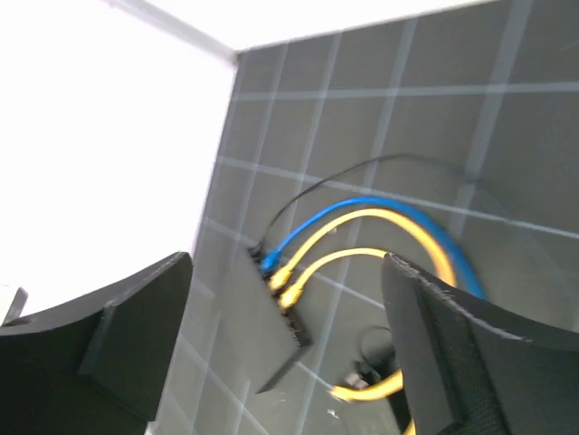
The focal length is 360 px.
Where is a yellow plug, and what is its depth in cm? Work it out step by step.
Pixel: (282, 275)
Opposite edges: (270, 287), (290, 268)
Size in pixels = √((290 - 270)² + (287 - 268)²) = 28 px
Physical size ≈ 3.7 cm
Depth = focal length × physical size / size in pixels = 360 × 3.7 / 28 = 47.6 cm
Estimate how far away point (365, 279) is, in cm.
37.4
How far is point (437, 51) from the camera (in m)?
0.347
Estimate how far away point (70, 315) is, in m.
0.079
